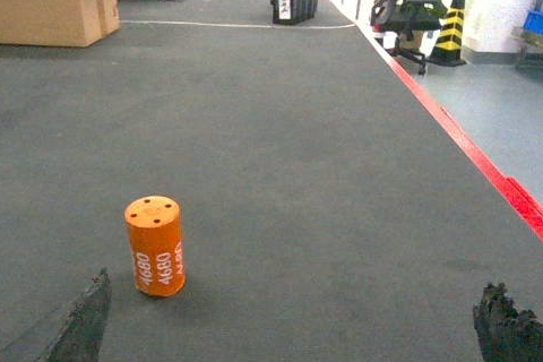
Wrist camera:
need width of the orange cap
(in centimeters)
4.1 cm

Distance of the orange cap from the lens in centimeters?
37.1 cm

